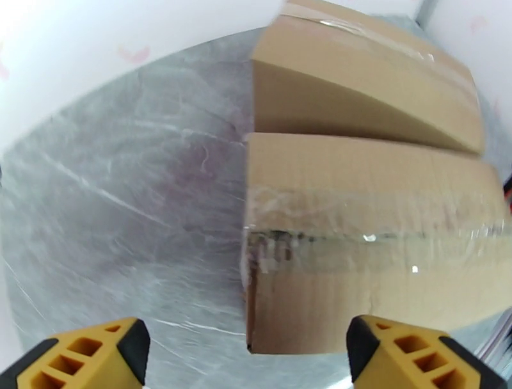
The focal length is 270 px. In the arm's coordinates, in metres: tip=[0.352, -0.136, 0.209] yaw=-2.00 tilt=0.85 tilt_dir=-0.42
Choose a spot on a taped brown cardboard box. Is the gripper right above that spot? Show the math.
Taped brown cardboard box: pixel (390, 230)
Going straight down, the gripper lands at: (254, 323)
Offset right in the picture: about 0.079 m
Offset up in the picture: about 0.047 m
Picture right, in the arm's axes = (cos(yaw), sin(yaw)) = (cos(-2.00), sin(-2.00)) = (-0.416, -0.909)
Picture up, in the arm's axes = (-sin(yaw), cos(yaw)) = (0.909, -0.416)
Move = offset right * picture right + offset up * picture up = 0.079 * (-0.416, -0.909) + 0.047 * (0.909, -0.416) = (0.010, -0.091) m
New position = tip + move = (0.352, -0.136) + (0.010, -0.091) = (0.362, -0.227) m
Length of the move = sqrt(0.010^2 + (-0.091)^2) = 0.092 m
Lined up (within 0.02 m)? 0.092 >= 0.02, so no
